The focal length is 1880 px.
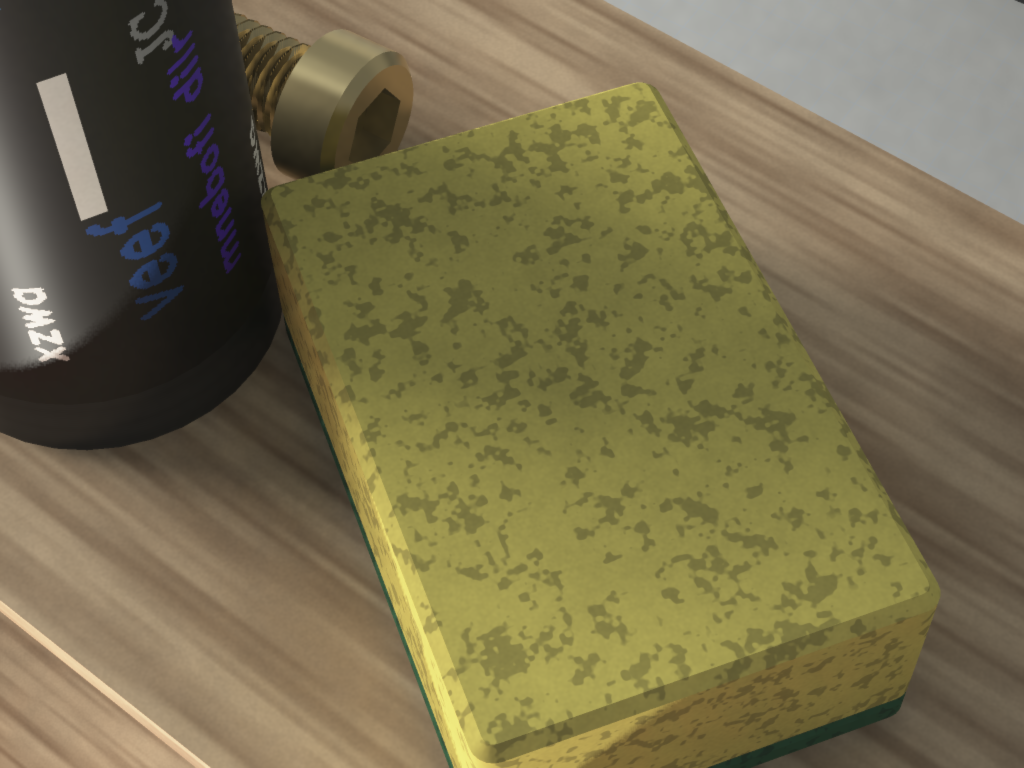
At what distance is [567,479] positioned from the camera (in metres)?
0.290

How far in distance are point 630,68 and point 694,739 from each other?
16.2 cm

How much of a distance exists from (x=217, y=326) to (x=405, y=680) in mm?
71

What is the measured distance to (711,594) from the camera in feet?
0.914

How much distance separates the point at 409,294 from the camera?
0.311m

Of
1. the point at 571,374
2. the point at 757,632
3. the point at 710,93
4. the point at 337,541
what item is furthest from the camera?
the point at 710,93

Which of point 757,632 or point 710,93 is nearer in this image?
point 757,632

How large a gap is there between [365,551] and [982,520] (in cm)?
10.9

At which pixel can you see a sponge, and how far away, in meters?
(592, 450), 0.293 meters

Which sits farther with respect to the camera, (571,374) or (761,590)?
(571,374)

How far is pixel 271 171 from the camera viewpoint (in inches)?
14.97

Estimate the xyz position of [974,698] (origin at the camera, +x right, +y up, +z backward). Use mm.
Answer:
(77, -52, -312)

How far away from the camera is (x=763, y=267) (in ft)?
1.194

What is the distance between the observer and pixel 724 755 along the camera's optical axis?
0.296 metres

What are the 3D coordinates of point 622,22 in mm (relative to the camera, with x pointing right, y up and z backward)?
(24, 78, -402)

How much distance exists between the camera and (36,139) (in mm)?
275

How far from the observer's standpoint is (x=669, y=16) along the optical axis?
81.17 inches

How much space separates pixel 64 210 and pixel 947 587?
16.1 centimetres
